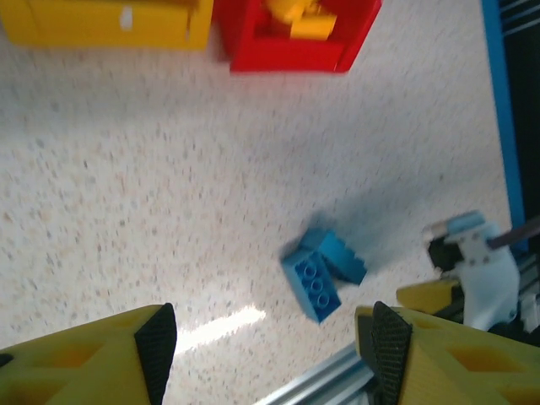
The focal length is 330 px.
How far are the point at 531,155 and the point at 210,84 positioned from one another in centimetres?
53.6

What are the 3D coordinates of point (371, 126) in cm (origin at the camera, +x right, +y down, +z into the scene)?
(11.4, -8.4, 36.6)

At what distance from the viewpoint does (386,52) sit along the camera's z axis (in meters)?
0.38

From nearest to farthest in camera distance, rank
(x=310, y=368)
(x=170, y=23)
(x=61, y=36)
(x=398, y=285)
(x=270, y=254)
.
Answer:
1. (x=61, y=36)
2. (x=170, y=23)
3. (x=270, y=254)
4. (x=310, y=368)
5. (x=398, y=285)

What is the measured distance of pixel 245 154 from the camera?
29.0 cm

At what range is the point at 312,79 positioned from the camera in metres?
0.33

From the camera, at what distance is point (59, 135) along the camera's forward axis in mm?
222

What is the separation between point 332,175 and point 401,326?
0.27 metres

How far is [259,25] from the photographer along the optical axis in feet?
0.94

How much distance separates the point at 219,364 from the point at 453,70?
0.46m

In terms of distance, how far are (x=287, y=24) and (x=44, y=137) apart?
0.671ft

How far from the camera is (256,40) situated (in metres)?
0.24

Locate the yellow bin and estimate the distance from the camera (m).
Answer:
(101, 25), 0.201 m

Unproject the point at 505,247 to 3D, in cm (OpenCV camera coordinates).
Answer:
(13.6, 2.6, 18.8)

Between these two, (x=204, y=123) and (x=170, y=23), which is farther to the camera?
(x=204, y=123)

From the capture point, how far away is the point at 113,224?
0.24 m

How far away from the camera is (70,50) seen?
225mm

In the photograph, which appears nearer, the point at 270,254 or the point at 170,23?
the point at 170,23
